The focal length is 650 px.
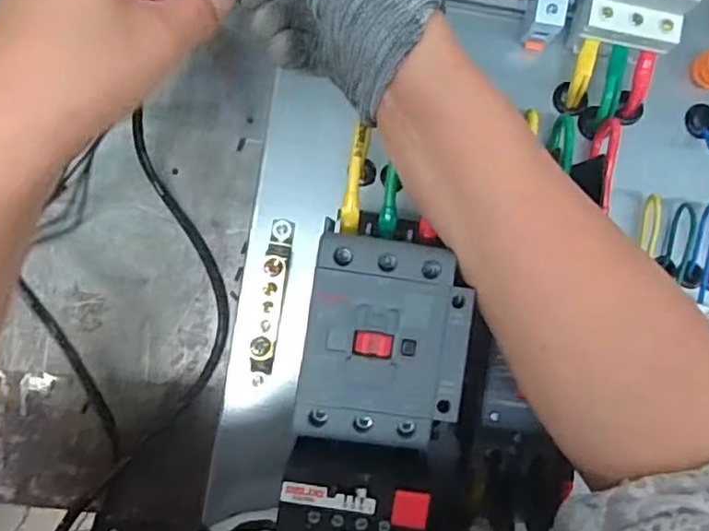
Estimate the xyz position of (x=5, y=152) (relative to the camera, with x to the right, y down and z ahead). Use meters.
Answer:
(-0.124, -0.041, 0.242)

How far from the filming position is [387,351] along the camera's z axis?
29.1 cm

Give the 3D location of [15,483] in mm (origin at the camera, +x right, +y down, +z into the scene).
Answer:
(-208, 134, 427)

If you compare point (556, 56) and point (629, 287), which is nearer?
point (629, 287)

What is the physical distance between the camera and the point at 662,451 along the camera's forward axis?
0.843 feet

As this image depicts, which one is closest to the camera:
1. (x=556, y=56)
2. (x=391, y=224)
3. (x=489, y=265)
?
(x=489, y=265)

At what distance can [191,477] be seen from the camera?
421 mm

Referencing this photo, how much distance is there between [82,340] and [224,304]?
9.1 cm

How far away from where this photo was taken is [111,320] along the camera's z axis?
0.427 m

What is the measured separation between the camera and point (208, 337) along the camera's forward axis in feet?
1.385

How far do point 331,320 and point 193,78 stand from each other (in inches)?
8.25

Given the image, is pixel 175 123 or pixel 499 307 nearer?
pixel 499 307

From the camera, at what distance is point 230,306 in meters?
0.421

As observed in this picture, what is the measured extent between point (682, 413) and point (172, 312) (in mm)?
302

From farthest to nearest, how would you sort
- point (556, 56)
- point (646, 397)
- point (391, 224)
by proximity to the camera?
1. point (556, 56)
2. point (391, 224)
3. point (646, 397)

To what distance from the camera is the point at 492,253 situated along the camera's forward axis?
0.282 m

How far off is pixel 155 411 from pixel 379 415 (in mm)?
188

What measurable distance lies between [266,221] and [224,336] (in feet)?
0.256

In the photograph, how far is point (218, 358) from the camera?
16.58 inches

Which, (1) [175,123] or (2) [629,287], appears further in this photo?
(1) [175,123]

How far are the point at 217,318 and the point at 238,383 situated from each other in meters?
0.043

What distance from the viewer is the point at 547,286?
271 mm

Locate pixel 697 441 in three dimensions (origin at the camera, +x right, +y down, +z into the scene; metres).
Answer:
(0.138, 0.071, 0.253)
